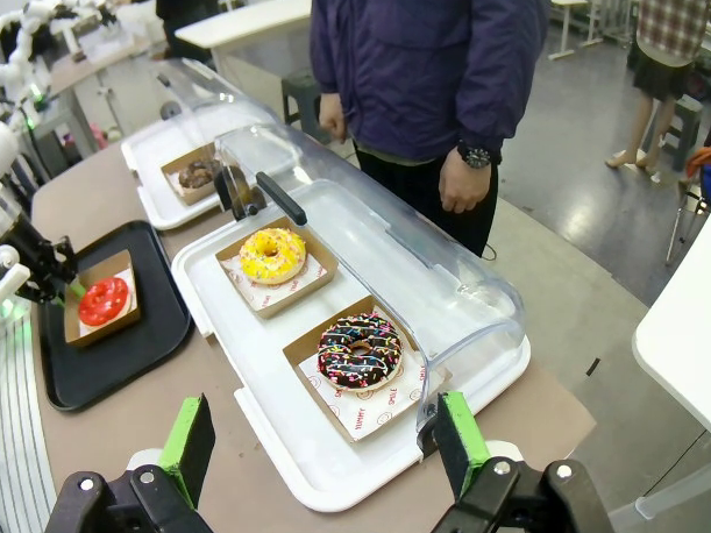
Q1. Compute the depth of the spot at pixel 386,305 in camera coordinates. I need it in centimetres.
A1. Approximately 32.4 cm.

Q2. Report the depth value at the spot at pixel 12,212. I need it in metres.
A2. Its depth is about 0.455 m.

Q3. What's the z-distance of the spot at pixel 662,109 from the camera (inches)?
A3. Roughly 64.4 in from the viewpoint.

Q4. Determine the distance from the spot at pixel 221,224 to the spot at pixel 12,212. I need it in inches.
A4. Roughly 13.9 in.

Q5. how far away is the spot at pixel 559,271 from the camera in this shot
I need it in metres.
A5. Roughly 1.583 m.

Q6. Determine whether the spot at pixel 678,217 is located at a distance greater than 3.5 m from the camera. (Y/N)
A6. N

